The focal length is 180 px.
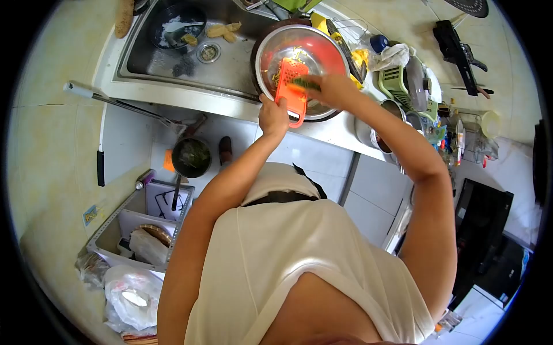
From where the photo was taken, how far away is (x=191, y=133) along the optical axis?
1.099 m

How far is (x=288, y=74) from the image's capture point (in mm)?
456

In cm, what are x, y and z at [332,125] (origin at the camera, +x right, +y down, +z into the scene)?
(20.8, -14.4, 63.3)

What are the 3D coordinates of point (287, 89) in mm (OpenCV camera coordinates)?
(27, -192, 433)

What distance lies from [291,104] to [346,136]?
0.338 metres

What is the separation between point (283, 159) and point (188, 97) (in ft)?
3.338

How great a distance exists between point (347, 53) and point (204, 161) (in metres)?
1.042

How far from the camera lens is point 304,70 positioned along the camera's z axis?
0.490 metres

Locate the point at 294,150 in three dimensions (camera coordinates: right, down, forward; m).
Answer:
(0.142, -0.102, 1.409)

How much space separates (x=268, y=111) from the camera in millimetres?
385

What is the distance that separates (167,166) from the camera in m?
1.140

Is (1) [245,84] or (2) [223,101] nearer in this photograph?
(2) [223,101]

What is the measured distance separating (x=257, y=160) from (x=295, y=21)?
1.628 ft

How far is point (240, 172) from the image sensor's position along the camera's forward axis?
331mm

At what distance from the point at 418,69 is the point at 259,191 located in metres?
0.769

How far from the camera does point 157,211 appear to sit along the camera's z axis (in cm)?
107.9

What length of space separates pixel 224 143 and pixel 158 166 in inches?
22.28

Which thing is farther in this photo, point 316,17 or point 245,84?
point 245,84

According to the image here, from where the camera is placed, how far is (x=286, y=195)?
0.350 metres

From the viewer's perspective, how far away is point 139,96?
1.317 feet
